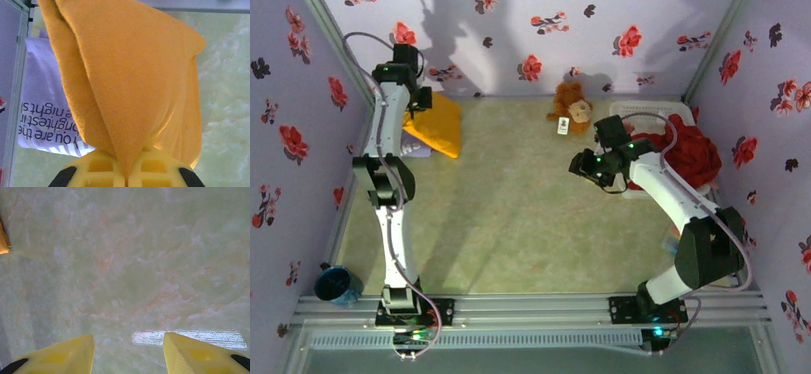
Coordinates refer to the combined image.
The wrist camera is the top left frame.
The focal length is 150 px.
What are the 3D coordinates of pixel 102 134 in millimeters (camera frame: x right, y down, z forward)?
(-10, 19, 69)

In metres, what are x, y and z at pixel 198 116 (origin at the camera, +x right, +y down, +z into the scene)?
(0.116, 0.036, 0.241)

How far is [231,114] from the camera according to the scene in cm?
24.5

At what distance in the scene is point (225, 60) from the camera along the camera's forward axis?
0.820 ft

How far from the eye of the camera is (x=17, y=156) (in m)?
0.288

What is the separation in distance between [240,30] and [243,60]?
0.049m

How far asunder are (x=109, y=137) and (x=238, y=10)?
315mm

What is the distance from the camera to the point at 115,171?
0.200ft

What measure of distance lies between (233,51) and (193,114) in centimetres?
12.6

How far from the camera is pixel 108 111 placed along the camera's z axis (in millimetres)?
70

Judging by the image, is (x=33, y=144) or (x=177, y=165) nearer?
(x=177, y=165)

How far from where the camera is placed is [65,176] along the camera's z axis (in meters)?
0.058

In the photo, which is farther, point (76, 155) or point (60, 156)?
point (60, 156)

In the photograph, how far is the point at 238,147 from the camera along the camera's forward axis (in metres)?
0.242

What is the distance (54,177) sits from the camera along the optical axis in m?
0.278

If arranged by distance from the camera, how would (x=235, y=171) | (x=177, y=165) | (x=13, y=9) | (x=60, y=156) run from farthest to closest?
(x=13, y=9)
(x=60, y=156)
(x=235, y=171)
(x=177, y=165)

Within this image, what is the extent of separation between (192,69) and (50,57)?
233 mm
